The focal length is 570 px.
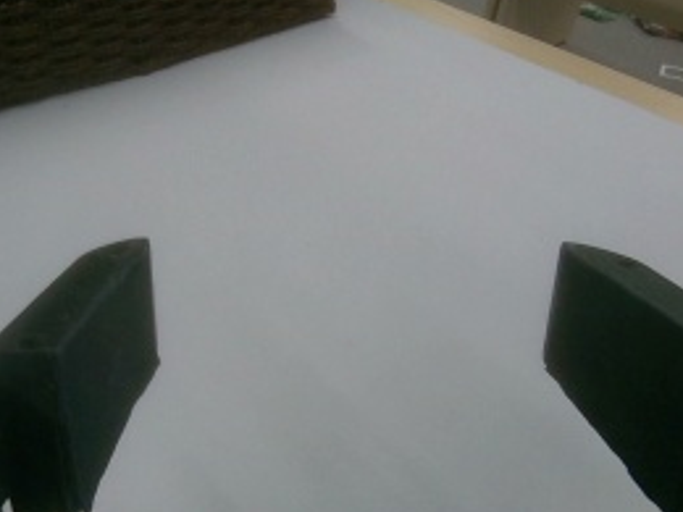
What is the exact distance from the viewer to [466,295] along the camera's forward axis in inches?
10.38

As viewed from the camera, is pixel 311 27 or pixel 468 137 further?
pixel 311 27

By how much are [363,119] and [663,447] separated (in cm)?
30.9

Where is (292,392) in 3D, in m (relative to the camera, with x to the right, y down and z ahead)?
(-0.019, 0.051, 0.217)

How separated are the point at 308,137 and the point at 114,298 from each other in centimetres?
27.6

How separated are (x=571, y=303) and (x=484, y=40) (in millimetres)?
472

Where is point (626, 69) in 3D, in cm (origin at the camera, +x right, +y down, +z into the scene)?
(98.7, -65.1, 203.4)

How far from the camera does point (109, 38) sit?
1.158ft

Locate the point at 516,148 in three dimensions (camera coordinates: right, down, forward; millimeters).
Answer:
(107, -67, 359)

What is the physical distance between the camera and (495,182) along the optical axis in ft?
1.080

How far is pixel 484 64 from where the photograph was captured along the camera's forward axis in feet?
1.454

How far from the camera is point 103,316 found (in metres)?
0.077

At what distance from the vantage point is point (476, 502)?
0.195 m

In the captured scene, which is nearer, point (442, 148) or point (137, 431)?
point (137, 431)

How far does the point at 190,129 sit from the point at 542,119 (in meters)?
0.231

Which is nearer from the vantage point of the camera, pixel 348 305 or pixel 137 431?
pixel 137 431

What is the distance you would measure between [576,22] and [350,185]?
7.752ft

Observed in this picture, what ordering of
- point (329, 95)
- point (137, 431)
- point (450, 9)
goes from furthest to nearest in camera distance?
point (450, 9)
point (329, 95)
point (137, 431)

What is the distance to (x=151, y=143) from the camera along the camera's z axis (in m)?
0.325

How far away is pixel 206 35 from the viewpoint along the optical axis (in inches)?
15.83

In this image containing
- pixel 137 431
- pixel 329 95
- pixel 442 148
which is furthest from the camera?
pixel 329 95

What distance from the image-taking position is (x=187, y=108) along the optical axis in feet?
1.167

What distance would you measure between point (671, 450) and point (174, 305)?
198 mm
